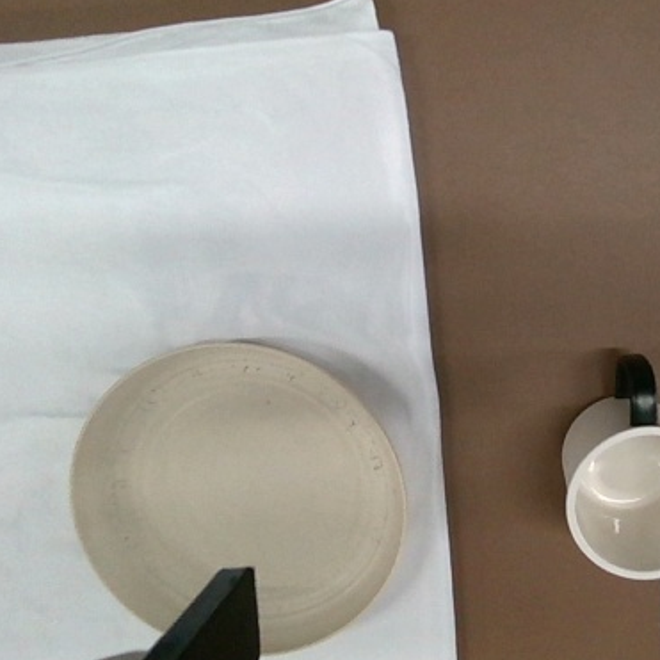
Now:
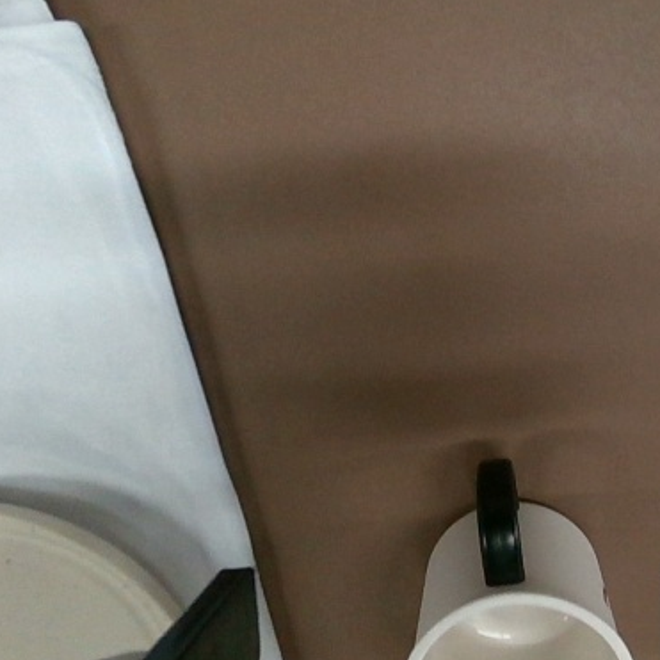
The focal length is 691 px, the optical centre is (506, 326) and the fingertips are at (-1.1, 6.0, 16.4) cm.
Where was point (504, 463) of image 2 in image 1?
[638, 356]
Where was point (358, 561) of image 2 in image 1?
[513, 434]
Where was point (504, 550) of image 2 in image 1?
[644, 406]
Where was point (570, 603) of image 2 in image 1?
out of view
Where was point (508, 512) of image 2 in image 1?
[649, 381]
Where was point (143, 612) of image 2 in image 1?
[356, 452]
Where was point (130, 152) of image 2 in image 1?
[408, 117]
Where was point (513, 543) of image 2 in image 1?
[651, 402]
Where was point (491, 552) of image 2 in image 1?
[637, 404]
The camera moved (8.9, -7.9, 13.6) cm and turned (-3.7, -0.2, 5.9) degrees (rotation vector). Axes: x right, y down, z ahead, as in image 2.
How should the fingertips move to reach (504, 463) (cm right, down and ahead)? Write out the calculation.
Same point in image 1: (638, 356)
Lens distortion: small
Corrected for the turn = (638, 356) rotated by (3.7, 0.2, -5.9) degrees = (641, 298)
Disparity in y = 298 - 463 = -165 px
Pixels from centre = 298 - 326 = -28 px
Depth = (focal length * move down - pixels from centre * move ahead) / disparity = (691 * (-7.9) - (-28) * 13.6) / (-165) = (-5458.9 - (-380.8)) / (-165) = -5078.1 / (-165) = 30.8 cm
Right of the camera = (x - centre x) * depth / focal length = (504 - 506) * 30.8 / 691 = -0.1 cm
Down from the camera = (y - centre y) * depth / focal length = (463 - 326) * 30.8 / 691 = 6.1 cm
Offset = (right, down, depth) - fingertips = (-0.1, 6.1, 30.8) - (-1.1, 6.0, 16.4) = (1.0, 0.1, 14.4) cm
Between the fingers? no
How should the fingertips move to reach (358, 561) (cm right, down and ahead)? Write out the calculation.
Same point in image 1: (513, 434)
Lens distortion: small
Corrected for the turn = (513, 434) rotated by (3.7, 0.2, -5.9) degrees = (524, 387)
Disparity in y = 387 - 561 = -174 px
Pixels from centre = 387 - 326 = 61 px
Depth = (focal length * move down - pixels from centre * move ahead) / disparity = (691 * (-7.9) - 61 * 13.6) / (-174) = (-5458.9 - 829.6) / (-174) = -6288.5 / (-174) = 36.1 cm
Right of the camera = (x - centre x) * depth / focal length = (358 - 506) * 36.1 / 691 = -7.7 cm
Down from the camera = (y - centre y) * depth / focal length = (561 - 326) * 36.1 / 691 = 12.3 cm
Offset = (right, down, depth) - fingertips = (-7.7, 12.3, 36.1) - (-1.1, 6.0, 16.4) = (-6.6, 6.3, 19.7) cm
Between the fingers? no
